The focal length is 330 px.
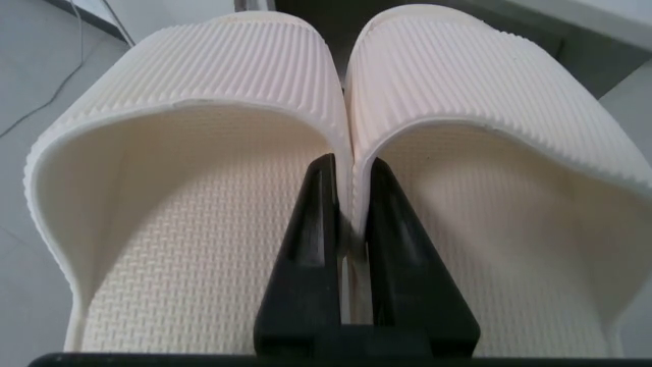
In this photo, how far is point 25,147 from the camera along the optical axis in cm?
102.9

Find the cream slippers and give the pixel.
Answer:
(194,204)

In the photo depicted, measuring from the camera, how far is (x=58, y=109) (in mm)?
1075
